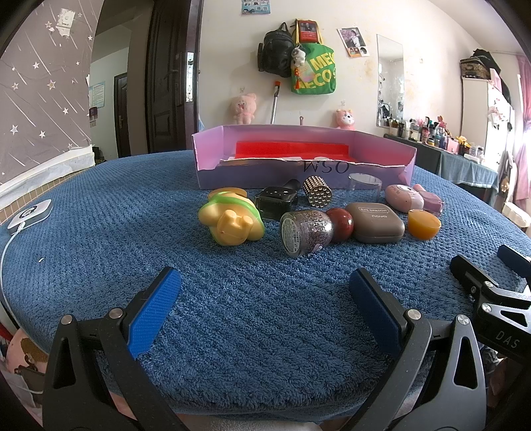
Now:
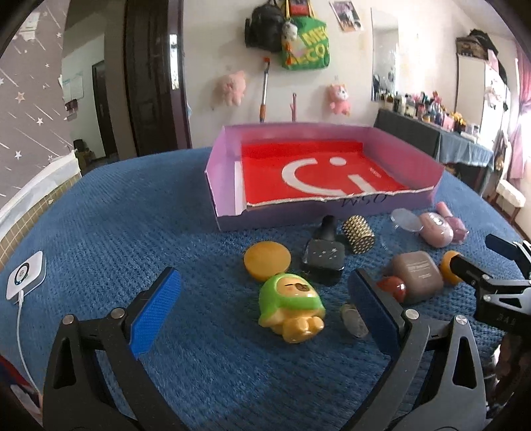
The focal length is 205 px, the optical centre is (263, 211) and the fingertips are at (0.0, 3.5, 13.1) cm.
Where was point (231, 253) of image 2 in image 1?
[203, 199]
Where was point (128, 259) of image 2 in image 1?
[121, 202]
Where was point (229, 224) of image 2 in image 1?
[207, 182]
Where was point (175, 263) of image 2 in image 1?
[157, 203]
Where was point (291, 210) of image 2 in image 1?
[259, 172]
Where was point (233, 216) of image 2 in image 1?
[209, 171]
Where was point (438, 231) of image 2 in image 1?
[404, 196]
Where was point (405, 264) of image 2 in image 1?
[358, 206]
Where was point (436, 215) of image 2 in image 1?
[406, 187]
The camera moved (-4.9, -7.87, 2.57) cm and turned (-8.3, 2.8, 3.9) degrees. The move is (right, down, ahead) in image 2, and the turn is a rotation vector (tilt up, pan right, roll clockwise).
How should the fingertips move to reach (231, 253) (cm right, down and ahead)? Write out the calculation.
Same point in image 1: (203, 199)
Lens distortion: small
Corrected for the turn = (203, 199) rotated by (8.3, -2.8, -3.9) degrees = (189, 173)
Parallax in y = 173 - 253 = -80 px
Pixels from centre = 173 - 211 = -38 px
Depth = (focal length * move down - pixels from centre * move ahead) / parallax = (205 * (-7.87) - (-38) * 2.57) / (-80) = (-1613.35 - (-97.66)) / (-80) = -1515.69 / (-80) = 18.9 cm
Right of the camera ~ -3.1 cm
Down from the camera ~ 4.0 cm
Offset = (right, down, depth) - fingertips = (-3.1, 4.0, 18.9) - (0.0, 3.5, 13.1) = (-3.1, 0.5, 5.8) cm
Between the fingers? no
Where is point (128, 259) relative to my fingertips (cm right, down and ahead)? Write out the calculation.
Same point in image 1: (121, 202)
Lens distortion: too large to triangulate
Depth by eye ~ 17.7 cm
Right of the camera ~ -14.2 cm
Down from the camera ~ 5.0 cm
Offset = (right, down, depth) - fingertips = (-14.2, 5.0, 17.7) - (0.0, 3.5, 13.1) = (-14.2, 1.5, 4.6) cm
Between the fingers? no
